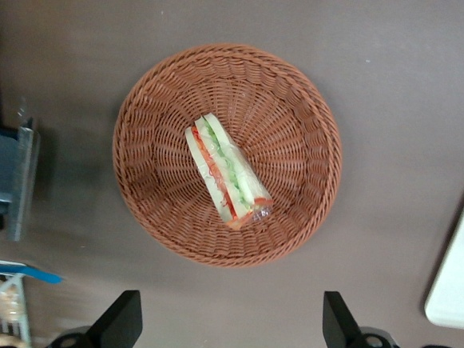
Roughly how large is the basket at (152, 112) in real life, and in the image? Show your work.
Real size ~ 29.0 cm
Opposite edges: (113, 155), (341, 155)
Size in the image = 341 - 113 = 228 px
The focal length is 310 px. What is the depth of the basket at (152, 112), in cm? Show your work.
Depth = focal length * real size / size in the image = 310 * 29.0 / 228 = 39.4 cm
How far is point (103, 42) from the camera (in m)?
0.40
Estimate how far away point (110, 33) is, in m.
0.40
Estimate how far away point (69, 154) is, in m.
0.46
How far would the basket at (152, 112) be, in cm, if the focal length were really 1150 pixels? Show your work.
Depth = focal length * real size / size in the image = 1150 * 29.0 / 228 = 146.3 cm
